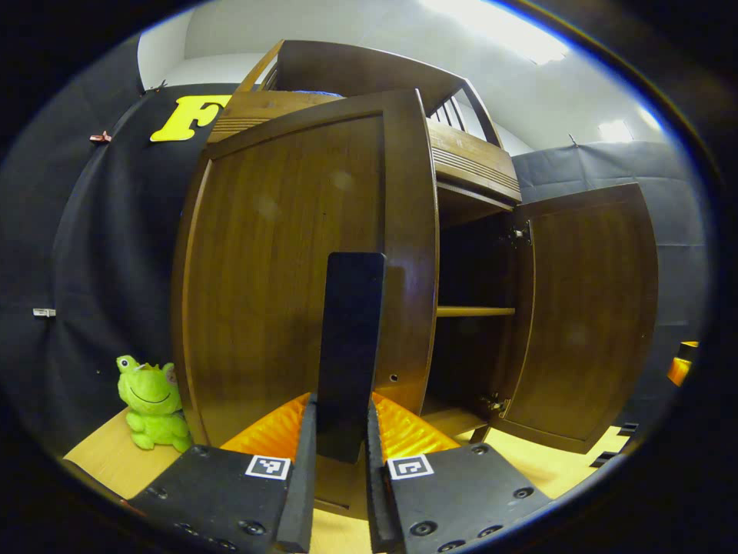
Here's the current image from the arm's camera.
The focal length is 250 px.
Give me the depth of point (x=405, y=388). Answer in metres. 0.140
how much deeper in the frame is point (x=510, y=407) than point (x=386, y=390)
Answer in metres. 0.223
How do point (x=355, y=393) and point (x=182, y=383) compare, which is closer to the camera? point (x=355, y=393)
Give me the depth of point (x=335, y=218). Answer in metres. 0.170
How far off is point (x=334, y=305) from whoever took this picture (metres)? 0.119
